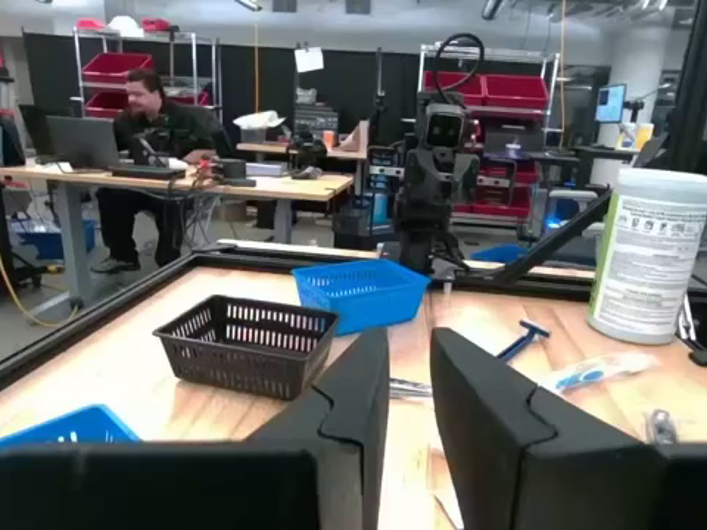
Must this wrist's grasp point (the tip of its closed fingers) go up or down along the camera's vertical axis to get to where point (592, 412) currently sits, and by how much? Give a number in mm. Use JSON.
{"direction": "down", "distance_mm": 120}

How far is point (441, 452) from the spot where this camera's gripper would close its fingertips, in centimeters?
30.3

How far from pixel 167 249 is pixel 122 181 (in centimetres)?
98.3

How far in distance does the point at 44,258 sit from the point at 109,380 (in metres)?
3.13

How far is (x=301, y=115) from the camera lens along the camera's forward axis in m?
3.90

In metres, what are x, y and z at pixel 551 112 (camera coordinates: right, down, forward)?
(1.661, -1.277, 3.940)

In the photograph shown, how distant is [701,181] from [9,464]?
2.226 feet

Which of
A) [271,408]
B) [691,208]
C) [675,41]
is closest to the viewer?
[271,408]

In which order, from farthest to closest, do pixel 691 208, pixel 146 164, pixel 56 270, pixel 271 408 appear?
pixel 56 270 → pixel 146 164 → pixel 691 208 → pixel 271 408

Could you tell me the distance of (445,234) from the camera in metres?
0.76

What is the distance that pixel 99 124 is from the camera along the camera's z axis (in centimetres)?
234.3

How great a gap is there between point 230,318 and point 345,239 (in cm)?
210.6

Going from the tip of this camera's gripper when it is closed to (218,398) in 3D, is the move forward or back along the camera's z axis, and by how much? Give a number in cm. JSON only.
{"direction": "forward", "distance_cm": 32.9}

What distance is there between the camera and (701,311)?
2.276 ft

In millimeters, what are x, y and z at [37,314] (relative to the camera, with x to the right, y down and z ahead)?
(-1691, 265, 2581)

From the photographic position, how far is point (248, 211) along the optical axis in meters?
4.63

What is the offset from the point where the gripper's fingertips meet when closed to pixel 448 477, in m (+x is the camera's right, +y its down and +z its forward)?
(0.057, 0.138, 0.241)

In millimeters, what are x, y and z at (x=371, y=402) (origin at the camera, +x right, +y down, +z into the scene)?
(3, 21, 72)

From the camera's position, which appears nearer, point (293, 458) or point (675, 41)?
point (293, 458)

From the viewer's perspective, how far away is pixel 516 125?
3.78 metres

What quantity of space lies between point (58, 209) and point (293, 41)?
2697 millimetres

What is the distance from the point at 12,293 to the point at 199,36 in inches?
120.78

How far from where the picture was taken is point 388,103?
407.6cm

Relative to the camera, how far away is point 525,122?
3.74 m

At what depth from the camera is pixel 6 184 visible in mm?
2667

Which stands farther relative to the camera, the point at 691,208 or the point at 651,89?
the point at 651,89
